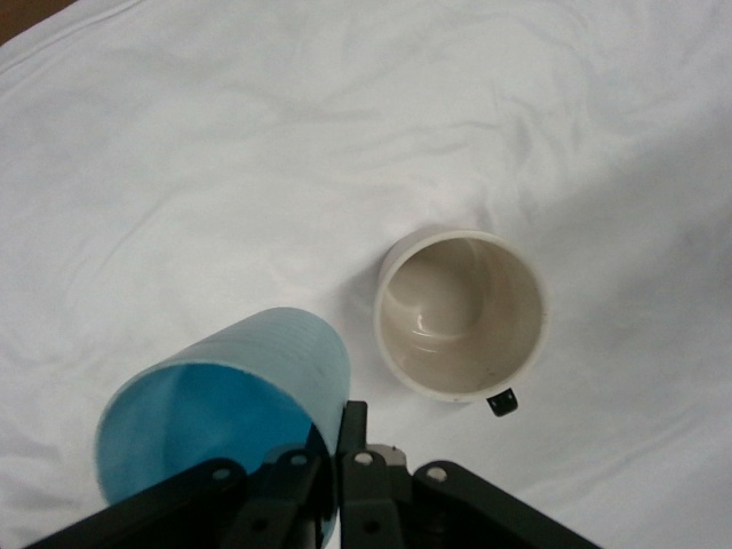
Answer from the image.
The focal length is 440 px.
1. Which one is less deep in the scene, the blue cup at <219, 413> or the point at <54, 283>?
Pretty sure it's the blue cup at <219, 413>.
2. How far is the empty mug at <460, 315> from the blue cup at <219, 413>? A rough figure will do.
My estimate is 18cm.
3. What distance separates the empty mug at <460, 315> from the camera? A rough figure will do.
32cm.
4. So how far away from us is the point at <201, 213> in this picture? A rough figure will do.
30cm, roughly.
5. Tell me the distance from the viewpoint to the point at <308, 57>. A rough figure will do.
Its depth is about 29cm.
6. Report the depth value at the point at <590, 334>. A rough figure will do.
Close to 33cm.
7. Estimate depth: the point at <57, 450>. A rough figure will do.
Around 32cm.
